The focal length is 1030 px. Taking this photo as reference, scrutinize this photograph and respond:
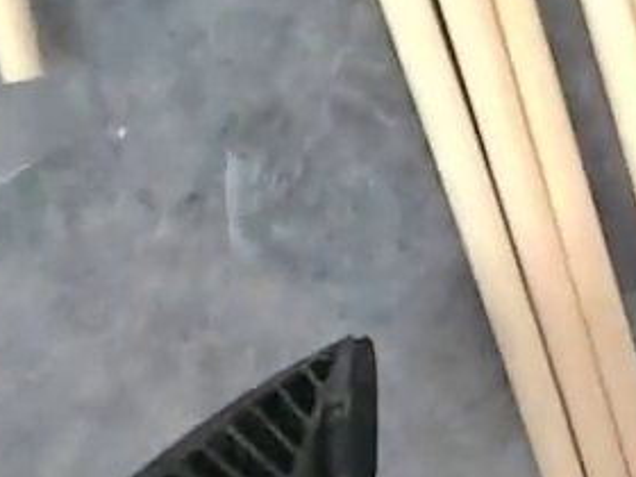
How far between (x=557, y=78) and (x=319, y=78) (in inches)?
1.22

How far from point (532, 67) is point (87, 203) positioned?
60mm

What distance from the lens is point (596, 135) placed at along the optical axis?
0.440 feet

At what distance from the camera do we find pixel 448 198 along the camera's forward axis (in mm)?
138

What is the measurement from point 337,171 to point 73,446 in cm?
5.5

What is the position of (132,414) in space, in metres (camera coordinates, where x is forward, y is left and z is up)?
(0.151, 0.026, -0.025)

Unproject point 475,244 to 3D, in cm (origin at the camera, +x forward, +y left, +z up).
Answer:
(13.4, -2.1, -0.1)

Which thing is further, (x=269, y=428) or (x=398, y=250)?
(x=398, y=250)

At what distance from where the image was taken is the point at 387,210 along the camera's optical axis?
13.9 centimetres

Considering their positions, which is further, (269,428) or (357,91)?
(357,91)

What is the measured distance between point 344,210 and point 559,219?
0.029 m

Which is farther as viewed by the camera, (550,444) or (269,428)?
(550,444)

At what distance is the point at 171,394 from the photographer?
0.149 metres

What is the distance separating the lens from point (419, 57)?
0.125 m

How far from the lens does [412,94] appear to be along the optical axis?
0.132m

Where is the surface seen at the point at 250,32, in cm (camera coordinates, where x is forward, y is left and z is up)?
(13.0, 0.8, 2.6)

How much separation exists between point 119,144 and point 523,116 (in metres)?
0.052

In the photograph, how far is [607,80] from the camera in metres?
0.128

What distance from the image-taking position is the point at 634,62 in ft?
0.415

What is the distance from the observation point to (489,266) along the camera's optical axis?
0.441 ft

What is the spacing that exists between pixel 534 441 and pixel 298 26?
66 millimetres
